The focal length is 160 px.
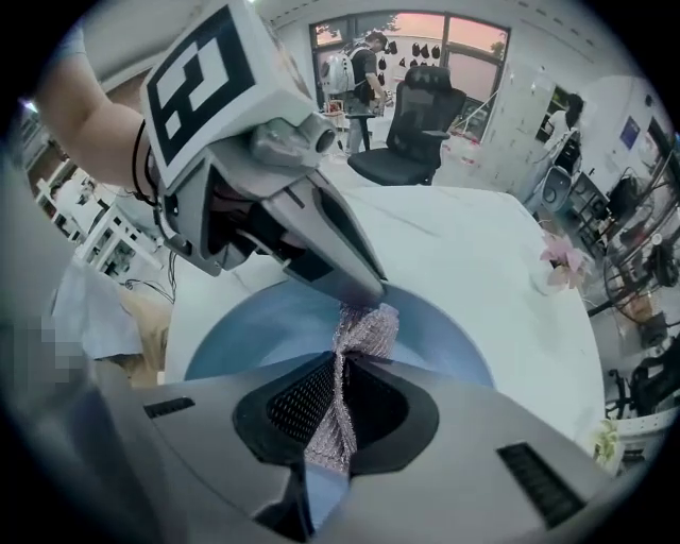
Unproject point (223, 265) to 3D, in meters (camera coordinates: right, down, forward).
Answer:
(-0.101, -0.008, 0.120)

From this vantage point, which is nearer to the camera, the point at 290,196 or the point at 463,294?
the point at 290,196

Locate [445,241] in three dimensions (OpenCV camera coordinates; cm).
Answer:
(14.0, -4.4, 19.0)

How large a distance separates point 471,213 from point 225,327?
37.0 centimetres

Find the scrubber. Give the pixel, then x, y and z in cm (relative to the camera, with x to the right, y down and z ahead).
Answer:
(361, 332), at (1.2, 3.4, 9.2)

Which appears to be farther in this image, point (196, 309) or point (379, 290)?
point (196, 309)

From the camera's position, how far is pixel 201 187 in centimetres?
5.6

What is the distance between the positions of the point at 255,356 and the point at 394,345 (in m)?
0.12

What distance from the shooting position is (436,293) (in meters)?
0.15

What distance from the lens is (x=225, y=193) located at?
7.1cm

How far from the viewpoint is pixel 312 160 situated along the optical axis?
10.8cm

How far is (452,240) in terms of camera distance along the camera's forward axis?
191 mm

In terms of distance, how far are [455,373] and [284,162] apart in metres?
0.20

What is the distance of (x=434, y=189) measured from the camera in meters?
0.25

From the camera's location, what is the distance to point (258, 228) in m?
0.10

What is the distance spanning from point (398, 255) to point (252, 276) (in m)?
0.17

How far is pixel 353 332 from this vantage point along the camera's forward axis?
3.60 inches

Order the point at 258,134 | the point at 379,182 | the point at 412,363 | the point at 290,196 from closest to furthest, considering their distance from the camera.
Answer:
the point at 258,134 < the point at 290,196 < the point at 412,363 < the point at 379,182
